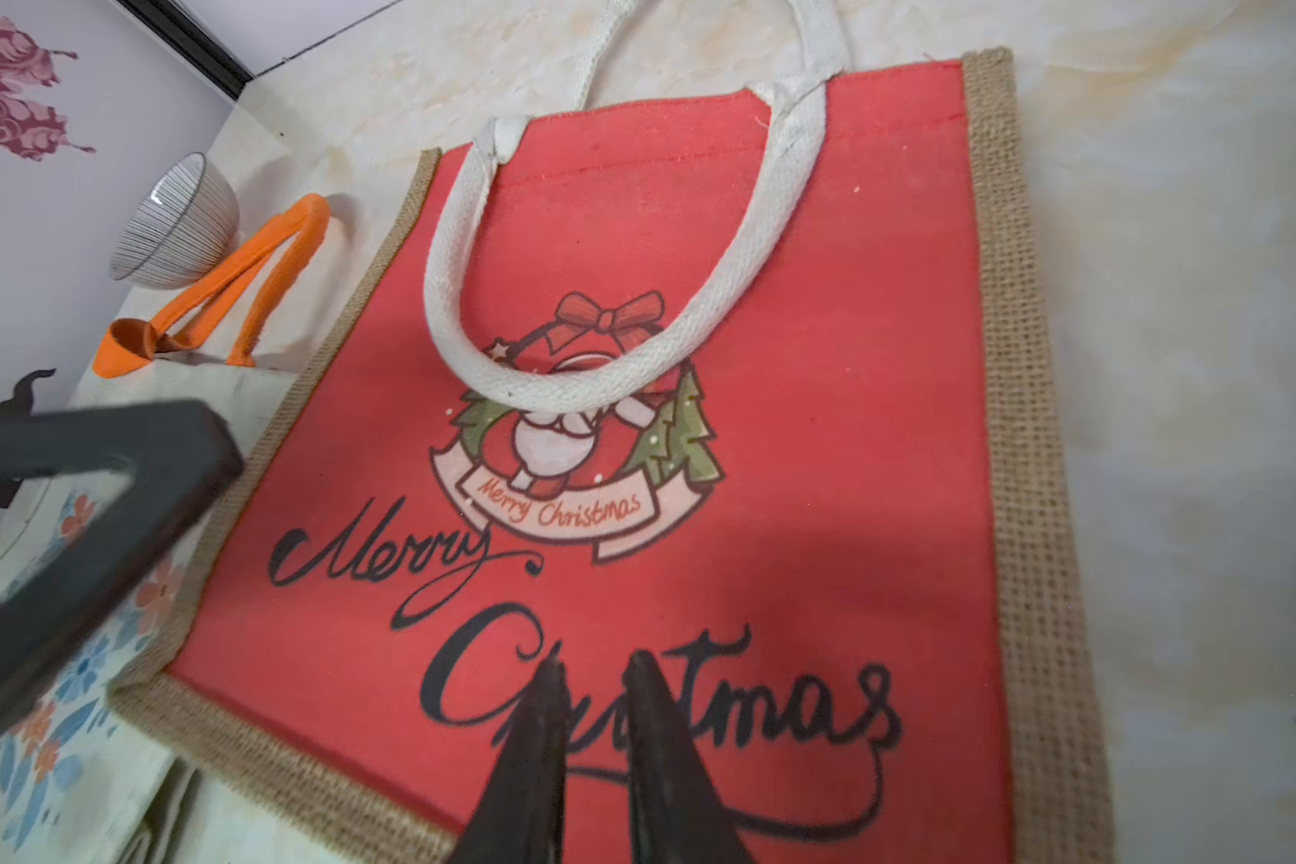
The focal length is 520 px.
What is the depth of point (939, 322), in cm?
14.3
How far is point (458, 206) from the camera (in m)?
0.237
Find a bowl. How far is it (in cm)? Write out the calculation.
Location: (176, 239)
Edges: (138, 285), (223, 178)
Apparent size = √((223 − 138)² + (285 − 178)²) = 137 px
True size ≈ 10.0 cm
Depth = focal length × true size / apparent size = 520 × 10.0 / 137 = 38.0 cm
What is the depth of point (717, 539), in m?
0.141
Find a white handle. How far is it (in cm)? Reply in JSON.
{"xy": [570, 392], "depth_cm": 17.3}
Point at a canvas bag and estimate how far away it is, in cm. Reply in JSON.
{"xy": [785, 507], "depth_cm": 13.8}
